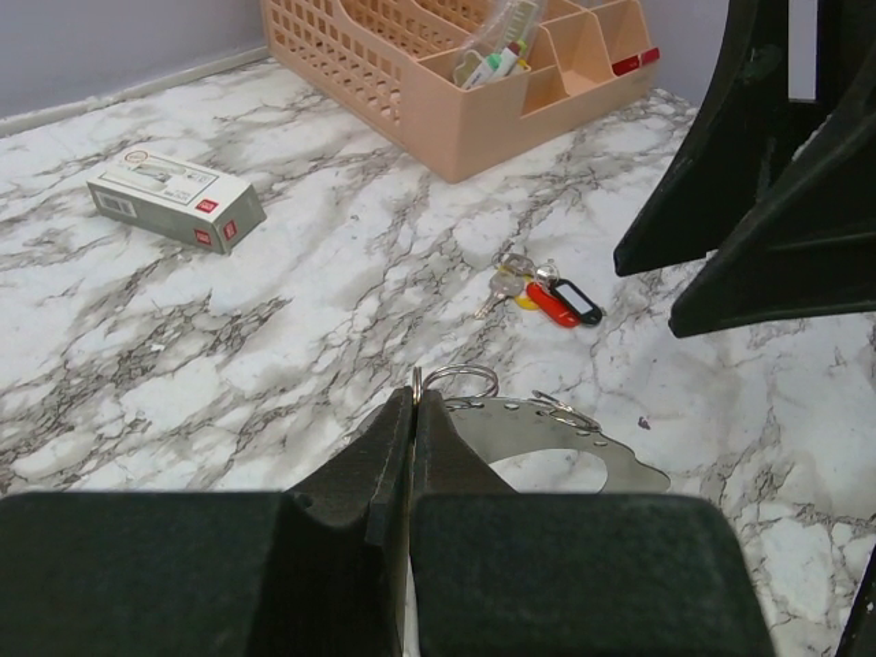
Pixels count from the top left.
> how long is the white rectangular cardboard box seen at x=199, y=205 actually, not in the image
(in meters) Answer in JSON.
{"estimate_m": 0.120}
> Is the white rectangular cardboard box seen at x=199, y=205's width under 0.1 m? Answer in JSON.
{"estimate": true}
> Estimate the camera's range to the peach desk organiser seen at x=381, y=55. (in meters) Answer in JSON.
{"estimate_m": 0.474}
